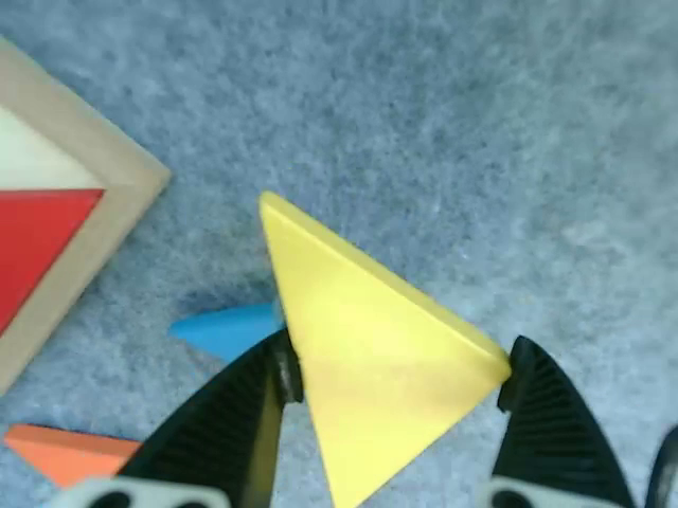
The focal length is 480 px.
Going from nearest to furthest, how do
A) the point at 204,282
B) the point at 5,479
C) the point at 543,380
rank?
1. the point at 543,380
2. the point at 204,282
3. the point at 5,479

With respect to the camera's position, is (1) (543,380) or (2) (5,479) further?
(2) (5,479)

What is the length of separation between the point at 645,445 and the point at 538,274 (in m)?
0.079

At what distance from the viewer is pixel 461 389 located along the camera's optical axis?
0.348 ft

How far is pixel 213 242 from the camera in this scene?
0.136 m

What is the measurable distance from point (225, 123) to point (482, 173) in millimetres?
67

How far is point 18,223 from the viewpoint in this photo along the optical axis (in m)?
0.127

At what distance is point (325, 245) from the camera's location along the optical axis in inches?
3.75

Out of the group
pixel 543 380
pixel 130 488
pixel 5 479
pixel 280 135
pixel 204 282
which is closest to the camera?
pixel 130 488

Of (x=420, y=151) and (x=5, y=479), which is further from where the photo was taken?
(x=5, y=479)

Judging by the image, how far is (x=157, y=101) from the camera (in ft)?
0.390

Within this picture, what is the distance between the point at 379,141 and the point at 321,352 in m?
0.054

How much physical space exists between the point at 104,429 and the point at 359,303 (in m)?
0.124

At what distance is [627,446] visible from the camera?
0.531 feet

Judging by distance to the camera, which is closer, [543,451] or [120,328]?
[543,451]

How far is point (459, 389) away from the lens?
0.348ft

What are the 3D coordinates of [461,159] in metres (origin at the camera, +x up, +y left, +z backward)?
(0.024, -0.028, -0.122)

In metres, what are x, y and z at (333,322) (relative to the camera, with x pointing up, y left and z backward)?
(-0.015, 0.004, -0.103)

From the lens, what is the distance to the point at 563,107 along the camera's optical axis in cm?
11.5

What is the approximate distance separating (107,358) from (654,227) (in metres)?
0.168

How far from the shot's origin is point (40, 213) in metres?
0.125

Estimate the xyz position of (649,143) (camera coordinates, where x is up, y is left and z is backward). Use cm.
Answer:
(2.7, -7.4, -11.8)

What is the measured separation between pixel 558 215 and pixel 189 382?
125 millimetres
